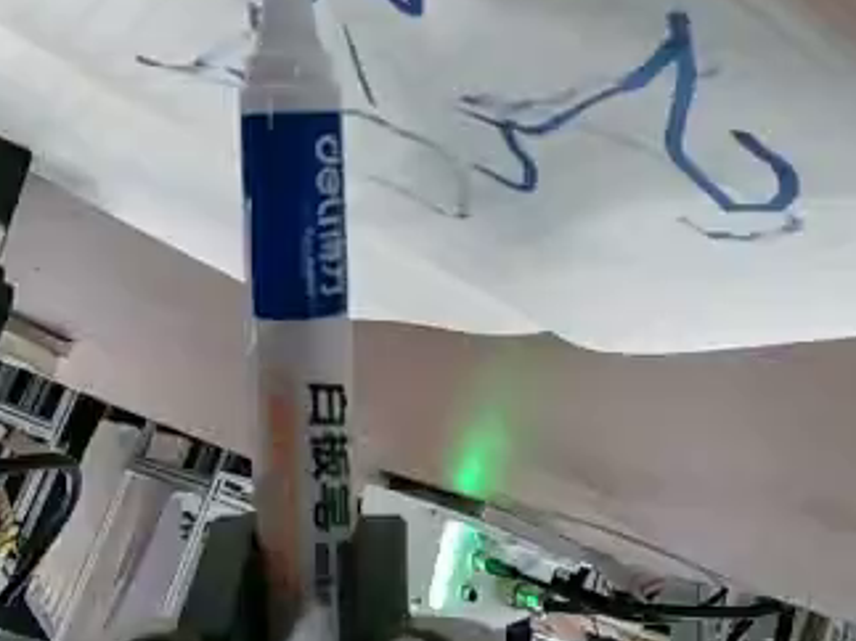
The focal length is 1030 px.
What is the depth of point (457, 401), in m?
0.50
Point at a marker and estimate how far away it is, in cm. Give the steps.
Pixel: (290, 99)
Endpoints: (256, 362), (351, 359)
Size in the image = sqrt((351 - 256)**2 + (362 - 359)**2) = 95 px
True size ~ 1.3 cm
Distance = focal length * true size / size in the image = 1030 * 1.3 / 95 = 14.1 cm
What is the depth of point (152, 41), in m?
0.19
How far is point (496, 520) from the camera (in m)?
0.87
